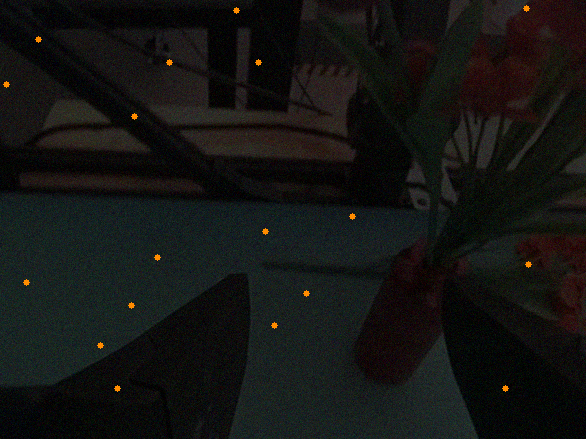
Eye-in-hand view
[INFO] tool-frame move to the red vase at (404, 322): 5.5 cm right, then 11.8 cm down, then 16.9 cm forward
